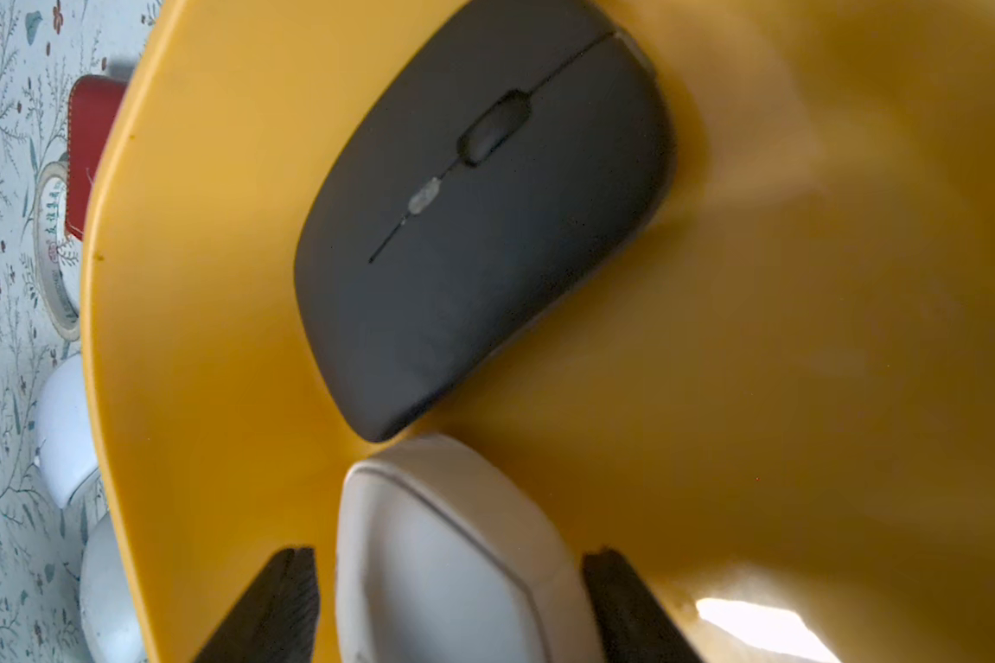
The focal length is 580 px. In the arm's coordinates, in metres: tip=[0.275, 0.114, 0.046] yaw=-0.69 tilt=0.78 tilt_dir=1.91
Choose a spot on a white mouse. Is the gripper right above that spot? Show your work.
White mouse: pixel (456, 603)
Going straight down, the gripper lands at: (455, 579)
Gap right in the image: about 0.006 m
Gap up in the image: about 0.002 m
Image right, in the arm's axes = (cos(yaw), sin(yaw)) = (cos(-0.69), sin(-0.69)) = (0.771, -0.637)
Image up, in the arm's axes = (-sin(yaw), cos(yaw)) = (0.637, 0.771)
Move = gap right * image right + gap up * image up = 0.006 * (0.771, -0.637) + 0.002 * (0.637, 0.771) = (0.006, -0.002) m
Goal = tip + move = (0.275, 0.114) + (0.006, -0.002) = (0.281, 0.112) m
Length of the move = sqrt(0.006^2 + (-0.002)^2) = 0.006 m
Lined up (within 0.02 m)? 0.006 < 0.02, so yes
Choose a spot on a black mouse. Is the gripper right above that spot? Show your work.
Black mouse: pixel (483, 209)
Going straight down, the gripper lands at: (455, 579)
Gap right in the image: about -0.008 m (measured in the arm's xy plane; from this camera angle, the point appears right of the landing spot)
Gap up in the image: about 0.055 m
Image right, in the arm's axes = (cos(yaw), sin(yaw)) = (cos(-0.69), sin(-0.69)) = (0.771, -0.637)
Image up, in the arm's axes = (-sin(yaw), cos(yaw)) = (0.637, 0.771)
Move = gap right * image right + gap up * image up = -0.008 * (0.771, -0.637) + 0.055 * (0.637, 0.771) = (0.029, 0.048) m
Goal = tip + move = (0.275, 0.114) + (0.029, 0.048) = (0.304, 0.162) m
Length of the move = sqrt(0.029^2 + 0.048^2) = 0.056 m
Lined up (within 0.02 m)? 0.056 >= 0.02, so no
